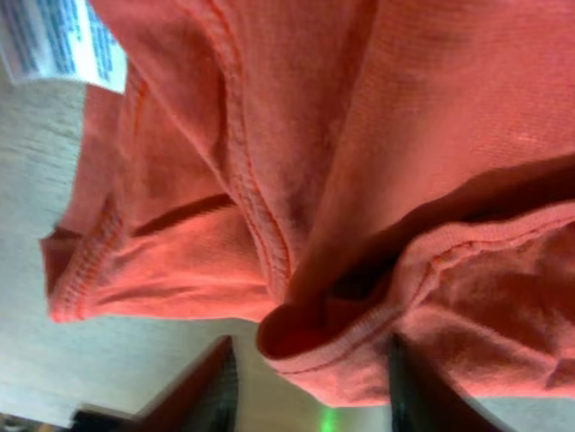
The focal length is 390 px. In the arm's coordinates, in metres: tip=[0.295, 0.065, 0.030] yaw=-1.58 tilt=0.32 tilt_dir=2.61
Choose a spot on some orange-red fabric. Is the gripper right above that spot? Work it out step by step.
Orange-red fabric: pixel (375, 168)
Where the gripper would land: (312, 354)
Error right in the picture: about 0.009 m
Error up in the picture: about 0.049 m
Picture right, in the arm's axes = (cos(yaw), sin(yaw)) = (cos(-1.58), sin(-1.58)) = (-0.009, -1.000)
Picture up, in the arm's axes = (-sin(yaw), cos(yaw)) = (1.000, -0.009)
Move = error right * picture right + error up * picture up = 0.009 * (-0.009, -1.000) + 0.049 * (1.000, -0.009) = (0.049, -0.009) m
New position = tip + move = (0.295, 0.065) + (0.049, -0.009) = (0.344, 0.056) m
Distance to move = sqrt(0.049^2 + (-0.009)^2) = 0.050 m
Lined up (within 0.02 m)? 0.050 >= 0.02, so no
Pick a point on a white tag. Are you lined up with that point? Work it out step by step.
White tag: pixel (55, 42)
Where the gripper would land: (312, 354)
Error right in the picture: about -0.060 m
Error up in the picture: about 0.061 m
Picture right, in the arm's axes = (cos(yaw), sin(yaw)) = (cos(-1.58), sin(-1.58)) = (-0.009, -1.000)
Picture up, in the arm's axes = (-sin(yaw), cos(yaw)) = (1.000, -0.009)
Move = error right * picture right + error up * picture up = -0.060 * (-0.009, -1.000) + 0.061 * (1.000, -0.009) = (0.062, 0.059) m
New position = tip + move = (0.295, 0.065) + (0.062, 0.059) = (0.357, 0.124) m
Distance to move = sqrt(0.062^2 + 0.059^2) = 0.086 m
Lined up (within 0.02 m)? 0.086 >= 0.02, so no
